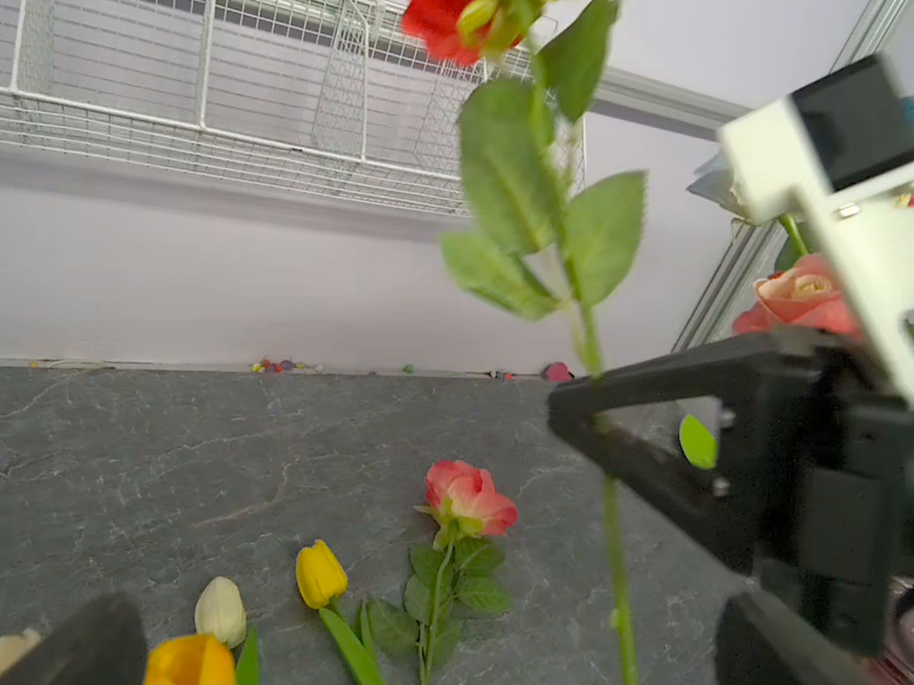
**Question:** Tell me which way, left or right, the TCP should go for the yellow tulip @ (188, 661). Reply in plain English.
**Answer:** Should be left.

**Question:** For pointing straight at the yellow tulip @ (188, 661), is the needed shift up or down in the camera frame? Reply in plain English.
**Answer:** The answer is down.

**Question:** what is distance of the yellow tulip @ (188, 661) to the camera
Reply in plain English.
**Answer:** The yellow tulip @ (188, 661) sits about 12.3 cm away.

